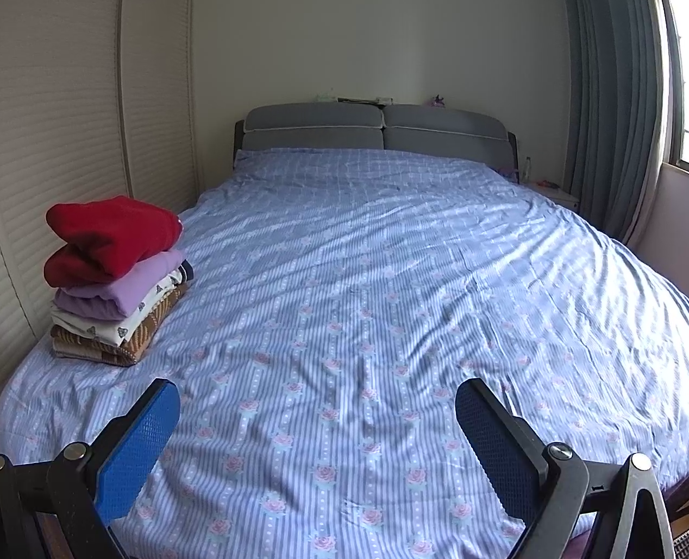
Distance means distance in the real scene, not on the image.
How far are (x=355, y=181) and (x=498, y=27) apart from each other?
1.944 metres

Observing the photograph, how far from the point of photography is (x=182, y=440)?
0.316m

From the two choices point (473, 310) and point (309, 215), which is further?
point (309, 215)

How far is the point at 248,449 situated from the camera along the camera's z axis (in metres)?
0.307

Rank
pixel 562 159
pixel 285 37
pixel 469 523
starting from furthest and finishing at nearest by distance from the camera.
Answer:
1. pixel 562 159
2. pixel 285 37
3. pixel 469 523

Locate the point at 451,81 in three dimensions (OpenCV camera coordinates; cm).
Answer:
(80.6, -143.9, 204.5)

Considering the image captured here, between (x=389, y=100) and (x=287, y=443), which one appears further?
(x=389, y=100)

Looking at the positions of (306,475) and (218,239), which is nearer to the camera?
(306,475)

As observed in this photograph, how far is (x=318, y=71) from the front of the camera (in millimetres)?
2038

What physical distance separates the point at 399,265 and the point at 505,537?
522mm

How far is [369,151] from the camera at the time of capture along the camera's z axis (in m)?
1.744

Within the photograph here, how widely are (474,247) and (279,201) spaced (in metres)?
0.652

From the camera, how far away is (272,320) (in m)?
0.499

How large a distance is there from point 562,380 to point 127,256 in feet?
2.115

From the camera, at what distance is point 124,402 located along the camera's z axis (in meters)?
0.341

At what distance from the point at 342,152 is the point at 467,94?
119.7 cm

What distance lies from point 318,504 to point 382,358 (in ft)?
0.715

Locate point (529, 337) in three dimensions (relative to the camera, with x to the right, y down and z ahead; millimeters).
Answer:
(297, 91, 470)

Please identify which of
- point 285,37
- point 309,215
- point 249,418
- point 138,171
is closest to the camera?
point 249,418

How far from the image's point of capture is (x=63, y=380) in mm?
353

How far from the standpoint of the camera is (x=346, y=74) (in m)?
2.048

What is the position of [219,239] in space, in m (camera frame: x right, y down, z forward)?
(-0.305, -0.100, 0.774)

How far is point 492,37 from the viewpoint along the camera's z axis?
1.851 metres
